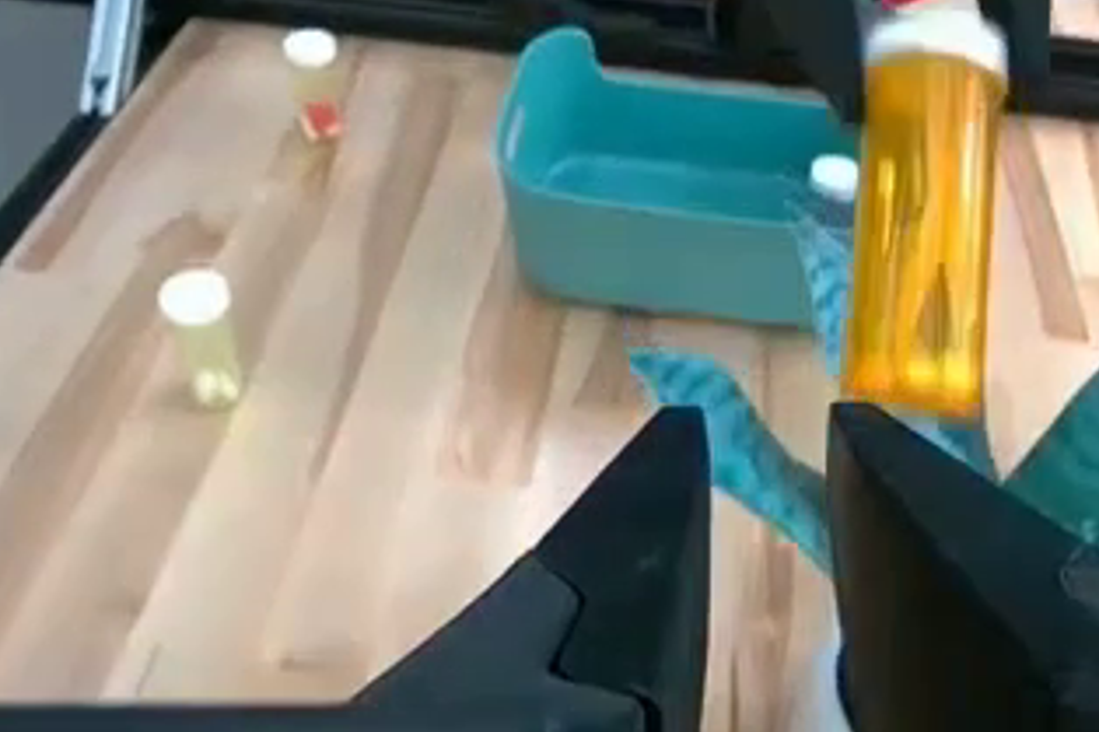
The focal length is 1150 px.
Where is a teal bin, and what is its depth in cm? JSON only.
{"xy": [652, 166], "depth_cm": 64.0}
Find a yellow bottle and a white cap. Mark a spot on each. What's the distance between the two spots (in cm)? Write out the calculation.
Yellow bottle: pixel (915, 344), depth ≈ 17.2 cm
White cap: pixel (953, 33), depth ≈ 18.5 cm
Offset in the image plane ≈ 5.0 cm
Depth offset = 18.5 - 17.2 = 1.3 cm
Total distance = sqrt(offset in the image plane^2 + depth offset^2) = sqrt(5.0^2 + 1.3^2) = 5.2 cm
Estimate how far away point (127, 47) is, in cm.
65.3
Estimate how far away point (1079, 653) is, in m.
0.062
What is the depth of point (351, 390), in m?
0.511
